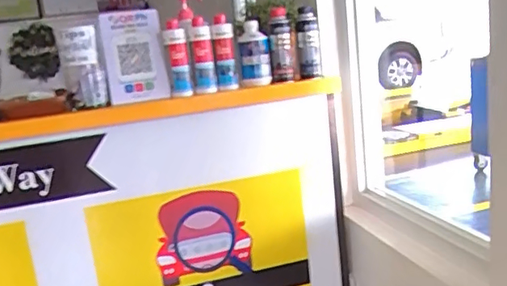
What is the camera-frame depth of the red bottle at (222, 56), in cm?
114.4
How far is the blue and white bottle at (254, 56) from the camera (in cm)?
113.2
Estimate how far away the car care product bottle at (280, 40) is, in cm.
115.2
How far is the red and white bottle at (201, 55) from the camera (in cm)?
113.8
